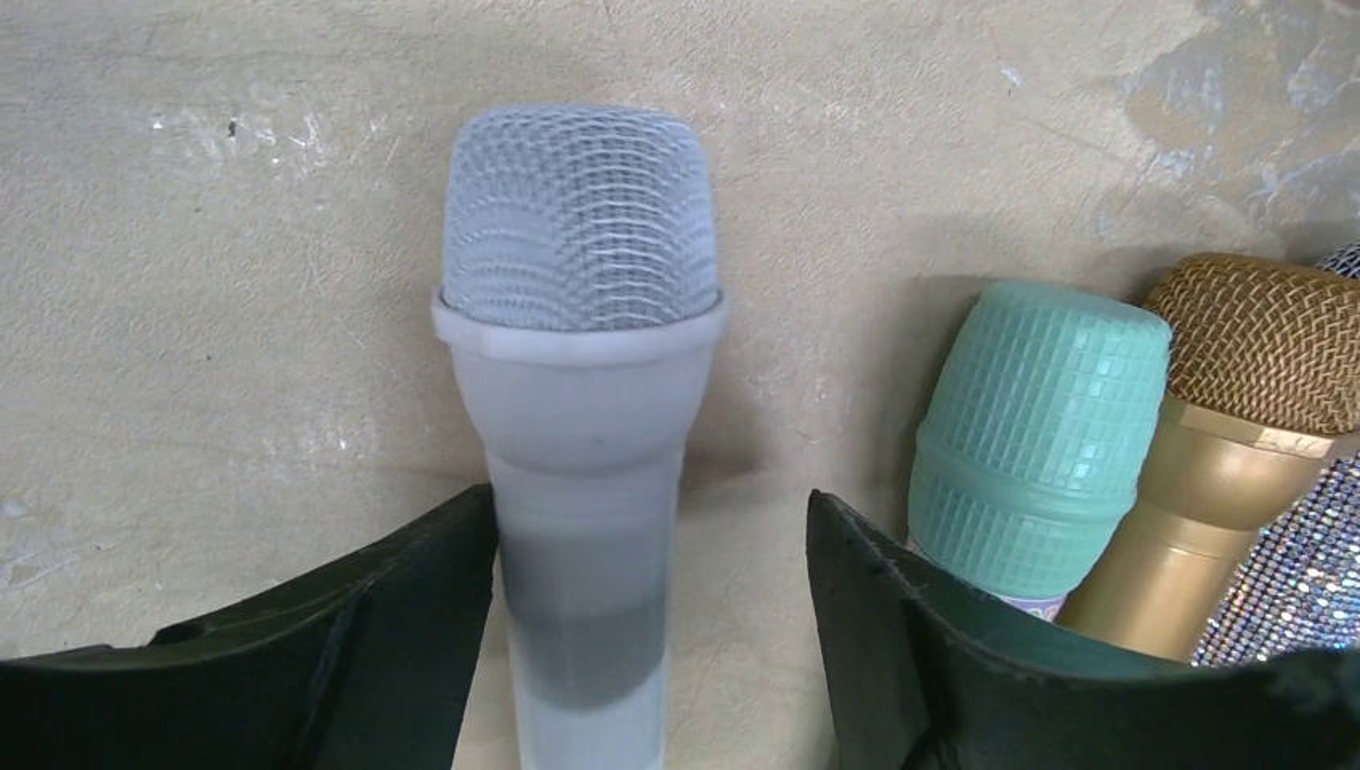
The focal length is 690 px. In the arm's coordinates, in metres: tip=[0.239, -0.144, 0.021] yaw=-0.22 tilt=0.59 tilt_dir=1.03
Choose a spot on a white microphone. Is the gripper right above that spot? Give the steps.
White microphone: at (581, 401)
Spot straight below the gripper: (653, 504)
Offset right in the image ≈ -0.016 m
Offset up in the image ≈ 0.032 m
Image right, in the arm's axes = (cos(yaw), sin(yaw)) = (cos(-0.22), sin(-0.22)) = (0.976, -0.218)
Image up, in the arm's axes = (-sin(yaw), cos(yaw)) = (0.218, 0.976)
Move = offset right * image right + offset up * image up = -0.016 * (0.976, -0.218) + 0.032 * (0.218, 0.976) = (-0.009, 0.035) m
Goal = tip + move = (0.239, -0.144) + (-0.009, 0.035) = (0.230, -0.109) m
Length of the move = sqrt((-0.009)^2 + 0.035^2) = 0.036 m
Lined up (within 0.02 m)? 0.036 >= 0.02, so no
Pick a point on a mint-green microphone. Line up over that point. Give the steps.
Mint-green microphone: at (1040, 433)
Spot straight below the gripper: (653, 504)
Offset right in the image ≈ 0.070 m
Offset up in the image ≈ 0.022 m
Image right, in the arm's axes = (cos(yaw), sin(yaw)) = (cos(-0.22), sin(-0.22)) = (0.976, -0.218)
Image up, in the arm's axes = (-sin(yaw), cos(yaw)) = (0.218, 0.976)
Move = offset right * image right + offset up * image up = 0.070 * (0.976, -0.218) + 0.022 * (0.218, 0.976) = (0.073, 0.006) m
Goal = tip + move = (0.239, -0.144) + (0.073, 0.006) = (0.312, -0.138) m
Length of the move = sqrt(0.073^2 + 0.006^2) = 0.073 m
Lined up to begin with (within 0.02 m)? 0.073 >= 0.02, so no
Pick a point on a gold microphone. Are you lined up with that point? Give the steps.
Gold microphone: at (1259, 345)
Spot straight below the gripper: (653, 504)
Offset right in the image ≈ 0.114 m
Offset up in the image ≈ 0.038 m
Image right, in the arm's axes = (cos(yaw), sin(yaw)) = (cos(-0.22), sin(-0.22)) = (0.976, -0.218)
Image up, in the arm's axes = (-sin(yaw), cos(yaw)) = (0.218, 0.976)
Move = offset right * image right + offset up * image up = 0.114 * (0.976, -0.218) + 0.038 * (0.218, 0.976) = (0.120, 0.012) m
Goal = tip + move = (0.239, -0.144) + (0.120, 0.012) = (0.359, -0.132) m
Length of the move = sqrt(0.120^2 + 0.012^2) = 0.121 m
Lined up (within 0.02 m)? 0.121 >= 0.02, so no
